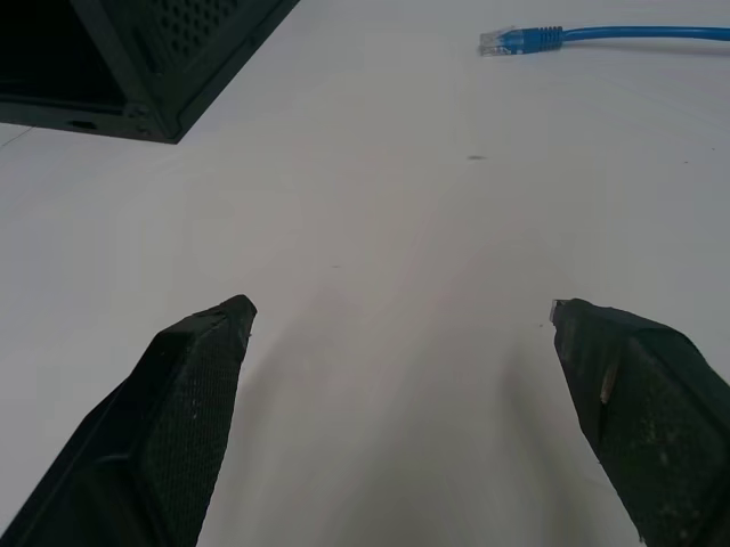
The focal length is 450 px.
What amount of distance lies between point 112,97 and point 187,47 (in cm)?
4.5

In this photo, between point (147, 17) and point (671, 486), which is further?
point (147, 17)

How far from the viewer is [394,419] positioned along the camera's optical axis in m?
0.13

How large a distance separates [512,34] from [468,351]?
0.590 feet

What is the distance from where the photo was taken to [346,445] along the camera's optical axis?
0.12 meters

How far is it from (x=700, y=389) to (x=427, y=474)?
7.2cm

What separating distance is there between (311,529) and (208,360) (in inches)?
2.24

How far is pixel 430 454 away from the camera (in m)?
0.12

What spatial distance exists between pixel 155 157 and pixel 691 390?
0.762ft

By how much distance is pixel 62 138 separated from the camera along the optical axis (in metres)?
0.24

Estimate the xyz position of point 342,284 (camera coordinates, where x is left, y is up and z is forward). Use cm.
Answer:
(0.8, -0.3, 15.6)

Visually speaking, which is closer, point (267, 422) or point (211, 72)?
point (267, 422)

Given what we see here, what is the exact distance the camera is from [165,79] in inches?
8.38

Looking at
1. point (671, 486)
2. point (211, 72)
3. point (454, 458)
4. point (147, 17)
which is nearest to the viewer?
point (671, 486)

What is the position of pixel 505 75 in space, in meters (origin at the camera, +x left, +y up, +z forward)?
(-0.070, 0.100, 0.220)

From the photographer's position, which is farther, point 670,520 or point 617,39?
point 617,39

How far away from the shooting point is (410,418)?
12.6cm

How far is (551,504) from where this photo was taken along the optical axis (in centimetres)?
10.2

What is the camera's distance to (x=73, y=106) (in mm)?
235

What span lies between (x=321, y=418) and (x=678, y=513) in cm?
8.8

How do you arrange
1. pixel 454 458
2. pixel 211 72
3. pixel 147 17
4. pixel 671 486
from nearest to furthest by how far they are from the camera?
pixel 671 486, pixel 454 458, pixel 147 17, pixel 211 72

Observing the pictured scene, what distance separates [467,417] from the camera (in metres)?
0.12

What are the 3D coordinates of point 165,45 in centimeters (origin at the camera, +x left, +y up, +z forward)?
(9.3, 10.9, 20.8)
